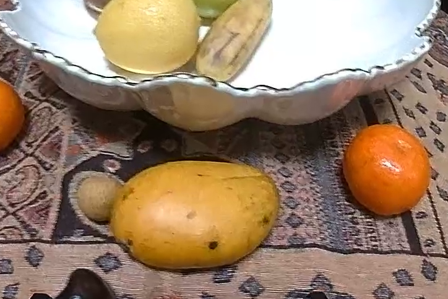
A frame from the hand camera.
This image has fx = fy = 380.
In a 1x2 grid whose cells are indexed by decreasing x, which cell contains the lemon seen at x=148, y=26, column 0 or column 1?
column 1
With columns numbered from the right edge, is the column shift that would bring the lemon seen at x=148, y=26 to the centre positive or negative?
negative
